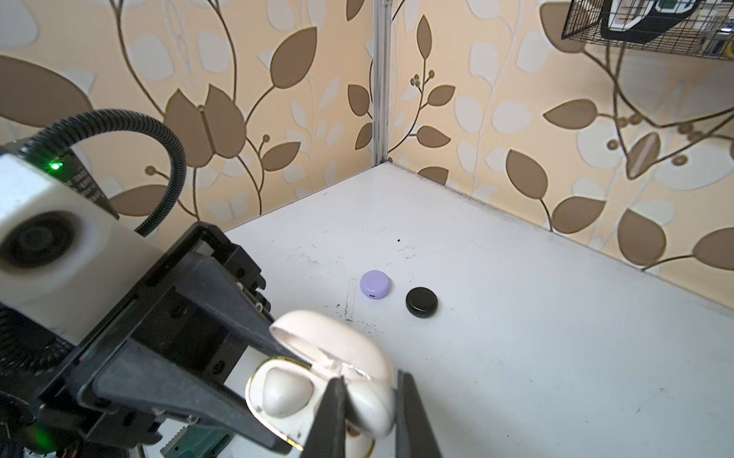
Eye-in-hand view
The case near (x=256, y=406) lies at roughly 11.2 cm from the camera.
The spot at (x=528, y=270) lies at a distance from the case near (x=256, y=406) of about 53.1 cm.
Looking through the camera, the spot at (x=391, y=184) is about 77.9 cm away.
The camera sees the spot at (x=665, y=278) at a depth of 52.1 cm.
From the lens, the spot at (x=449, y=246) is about 57.4 cm away.
